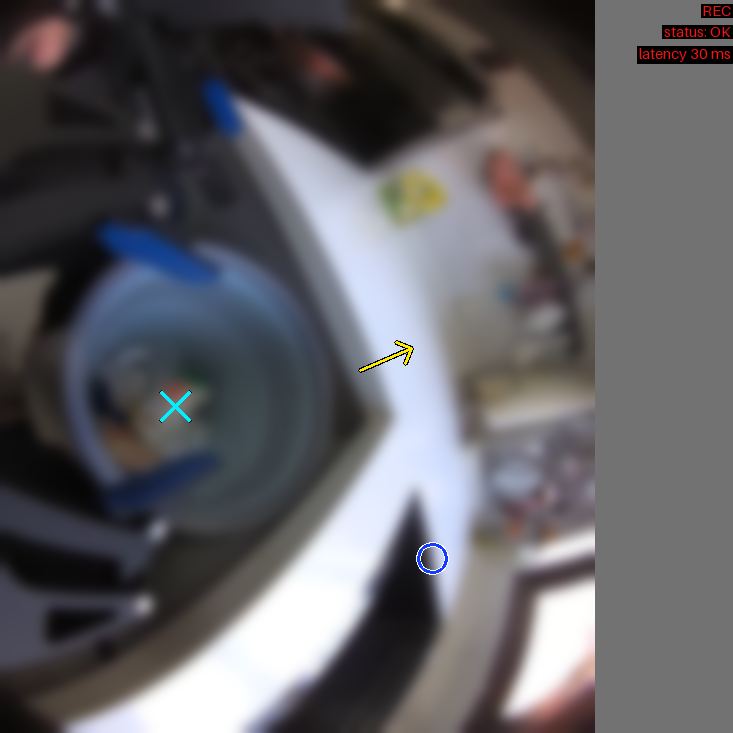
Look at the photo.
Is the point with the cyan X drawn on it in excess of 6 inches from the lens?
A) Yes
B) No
A) Yes
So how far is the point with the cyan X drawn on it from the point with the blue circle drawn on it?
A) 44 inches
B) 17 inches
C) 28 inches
B) 17 inches
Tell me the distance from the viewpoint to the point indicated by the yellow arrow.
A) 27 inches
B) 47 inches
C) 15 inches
C) 15 inches
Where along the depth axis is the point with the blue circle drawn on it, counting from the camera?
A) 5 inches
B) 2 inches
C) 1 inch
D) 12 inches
D) 12 inches
